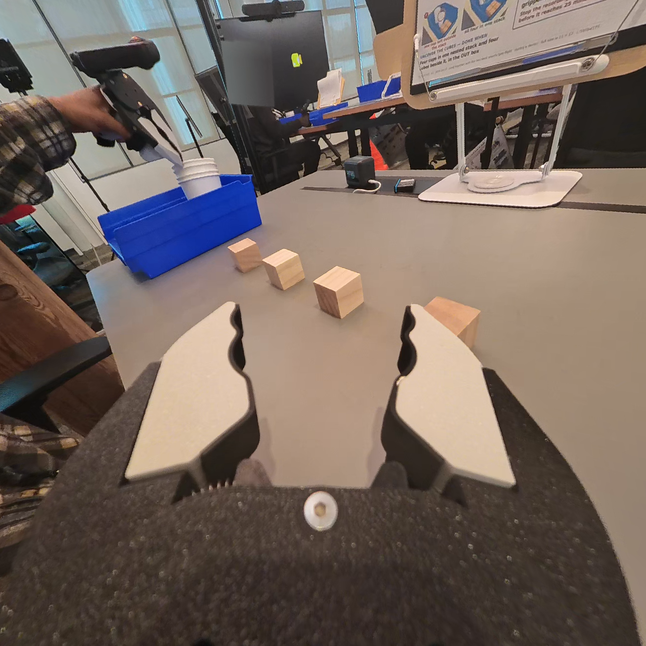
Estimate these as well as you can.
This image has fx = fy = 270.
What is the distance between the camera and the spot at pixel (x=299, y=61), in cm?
385.4
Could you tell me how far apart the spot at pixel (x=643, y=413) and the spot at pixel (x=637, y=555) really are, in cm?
8.8
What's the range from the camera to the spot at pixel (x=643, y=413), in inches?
6.8
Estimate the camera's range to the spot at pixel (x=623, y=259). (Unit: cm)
28.2
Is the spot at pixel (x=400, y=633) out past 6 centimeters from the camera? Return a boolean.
False
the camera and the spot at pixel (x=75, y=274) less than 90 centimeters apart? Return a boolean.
False
